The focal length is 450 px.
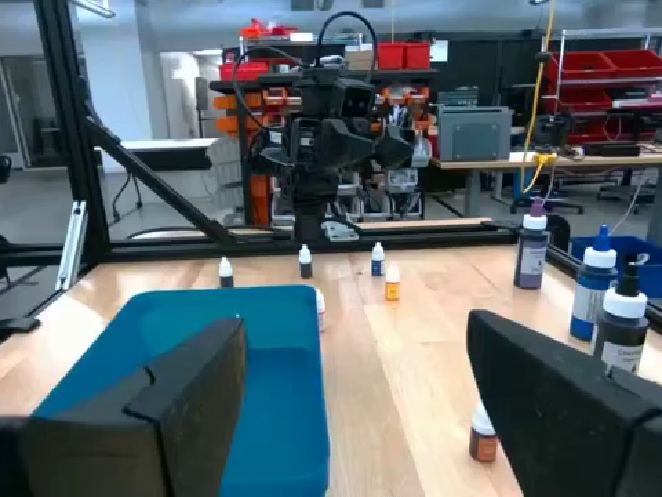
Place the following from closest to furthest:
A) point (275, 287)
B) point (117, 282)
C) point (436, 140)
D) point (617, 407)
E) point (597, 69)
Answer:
1. point (617, 407)
2. point (275, 287)
3. point (117, 282)
4. point (436, 140)
5. point (597, 69)

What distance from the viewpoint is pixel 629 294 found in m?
0.35

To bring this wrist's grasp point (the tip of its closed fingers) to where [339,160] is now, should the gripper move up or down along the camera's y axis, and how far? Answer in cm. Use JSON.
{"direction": "up", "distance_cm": 12.7}

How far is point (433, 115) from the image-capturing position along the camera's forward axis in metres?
2.34

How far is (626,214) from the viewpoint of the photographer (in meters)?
3.12

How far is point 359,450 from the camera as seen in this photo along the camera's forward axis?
0.33 meters

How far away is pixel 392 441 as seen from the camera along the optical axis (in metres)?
0.34

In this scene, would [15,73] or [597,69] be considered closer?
[597,69]

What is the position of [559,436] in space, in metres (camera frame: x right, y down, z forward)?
(0.037, 0.031, 0.073)

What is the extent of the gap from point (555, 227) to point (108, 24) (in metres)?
4.36

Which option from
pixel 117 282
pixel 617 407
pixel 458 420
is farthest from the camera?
pixel 117 282

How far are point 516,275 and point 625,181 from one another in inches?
161.50

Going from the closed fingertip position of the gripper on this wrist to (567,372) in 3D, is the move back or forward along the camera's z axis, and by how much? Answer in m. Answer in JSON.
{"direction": "back", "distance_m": 0.037}

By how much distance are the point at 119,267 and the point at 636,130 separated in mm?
3597

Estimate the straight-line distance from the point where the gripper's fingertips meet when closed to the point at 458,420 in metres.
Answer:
0.29

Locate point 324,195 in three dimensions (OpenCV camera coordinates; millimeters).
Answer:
(-11, -87, 737)

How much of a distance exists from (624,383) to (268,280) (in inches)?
23.84

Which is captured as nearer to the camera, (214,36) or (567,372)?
(567,372)

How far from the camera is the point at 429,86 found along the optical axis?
2.25 m

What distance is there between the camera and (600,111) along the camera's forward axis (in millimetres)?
3193

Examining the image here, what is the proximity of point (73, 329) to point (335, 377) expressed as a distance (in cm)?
32.7

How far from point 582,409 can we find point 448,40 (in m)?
4.21

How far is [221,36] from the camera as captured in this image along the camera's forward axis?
395.7cm

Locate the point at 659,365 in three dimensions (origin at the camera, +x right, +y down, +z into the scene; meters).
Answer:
(0.311, 0.110, 0.429)

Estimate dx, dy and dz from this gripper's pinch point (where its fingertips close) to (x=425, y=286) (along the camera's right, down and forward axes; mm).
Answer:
(123, 33, 512)

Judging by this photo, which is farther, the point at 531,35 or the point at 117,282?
the point at 531,35

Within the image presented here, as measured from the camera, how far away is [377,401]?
384 millimetres
